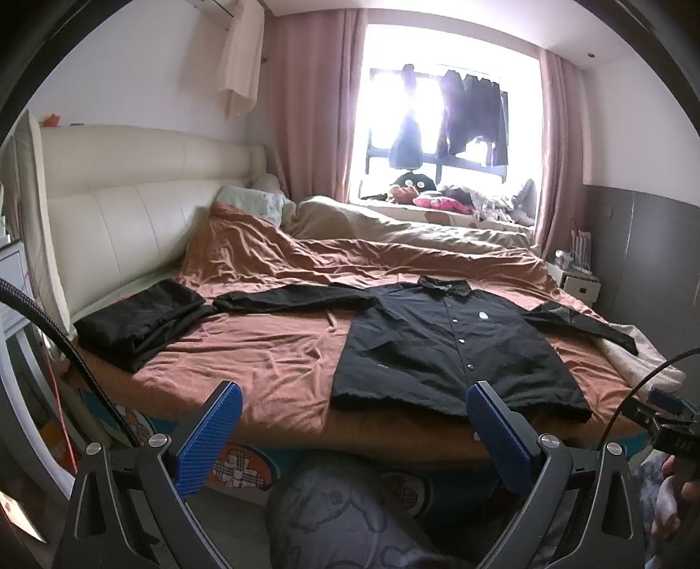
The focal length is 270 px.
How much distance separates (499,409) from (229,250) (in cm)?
107.4

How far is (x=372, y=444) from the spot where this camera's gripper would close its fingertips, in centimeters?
25.5

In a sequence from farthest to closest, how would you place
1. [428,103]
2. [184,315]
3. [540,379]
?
[428,103]
[184,315]
[540,379]

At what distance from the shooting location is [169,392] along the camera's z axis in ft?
1.131

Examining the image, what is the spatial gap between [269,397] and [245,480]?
20.6 cm

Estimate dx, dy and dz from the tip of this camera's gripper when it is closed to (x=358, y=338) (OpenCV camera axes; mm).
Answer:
(15, 39, 424)

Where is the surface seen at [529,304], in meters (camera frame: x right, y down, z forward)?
(0.644, 0.007, 0.816)

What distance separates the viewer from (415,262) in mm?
1104

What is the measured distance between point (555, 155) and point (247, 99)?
2.225 meters

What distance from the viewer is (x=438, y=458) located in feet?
1.039

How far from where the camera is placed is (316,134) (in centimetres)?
145.8

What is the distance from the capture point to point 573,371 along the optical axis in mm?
438

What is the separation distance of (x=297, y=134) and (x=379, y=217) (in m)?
0.762

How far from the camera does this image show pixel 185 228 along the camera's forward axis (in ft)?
3.255

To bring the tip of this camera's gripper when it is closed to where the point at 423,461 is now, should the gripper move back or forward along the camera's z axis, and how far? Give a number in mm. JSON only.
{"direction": "forward", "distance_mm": 191}

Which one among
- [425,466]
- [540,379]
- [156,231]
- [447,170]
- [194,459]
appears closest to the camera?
[194,459]

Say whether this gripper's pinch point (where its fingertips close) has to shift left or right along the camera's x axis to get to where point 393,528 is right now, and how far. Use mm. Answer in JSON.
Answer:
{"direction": "right", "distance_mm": 44}

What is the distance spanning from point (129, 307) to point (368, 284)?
29.80 inches

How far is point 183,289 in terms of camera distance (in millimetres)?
623

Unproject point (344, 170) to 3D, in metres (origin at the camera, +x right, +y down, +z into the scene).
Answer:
(-0.049, -0.878, 1.627)

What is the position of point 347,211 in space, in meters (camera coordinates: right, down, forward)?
(-0.021, -0.489, 1.387)

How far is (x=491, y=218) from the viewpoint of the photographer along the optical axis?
1849 millimetres

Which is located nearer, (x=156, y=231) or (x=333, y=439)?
(x=333, y=439)

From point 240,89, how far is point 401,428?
160.5 cm

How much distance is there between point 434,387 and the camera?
0.401 m

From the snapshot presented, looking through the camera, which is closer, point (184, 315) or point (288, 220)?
point (184, 315)

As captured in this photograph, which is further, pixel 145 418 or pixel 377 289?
pixel 377 289
